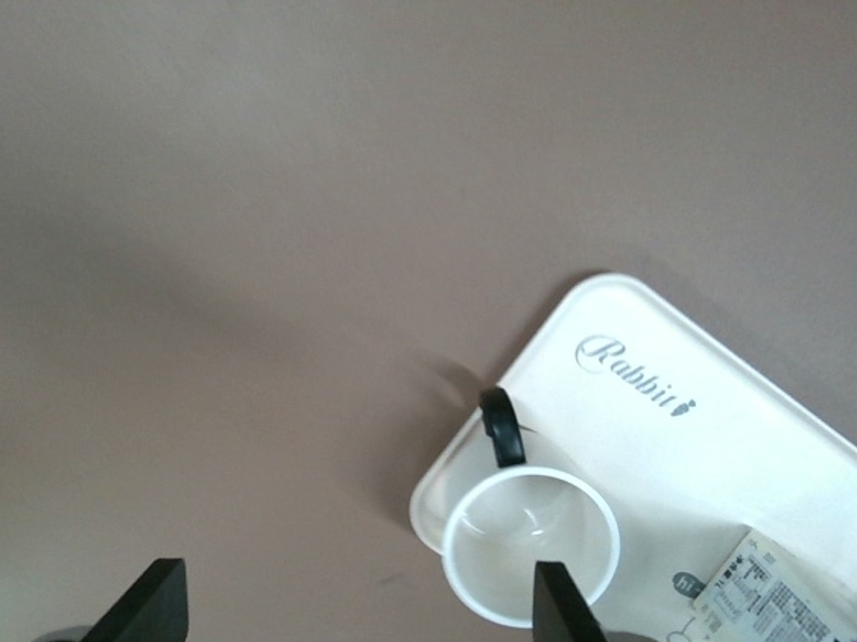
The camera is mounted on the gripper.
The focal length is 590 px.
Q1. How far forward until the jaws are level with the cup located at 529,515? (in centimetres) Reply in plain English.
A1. Roughly 23.1 centimeters ahead of the tips.

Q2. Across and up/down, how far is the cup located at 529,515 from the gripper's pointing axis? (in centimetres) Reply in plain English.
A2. Move the gripper 10.0 centimeters right and 5.7 centimeters down.

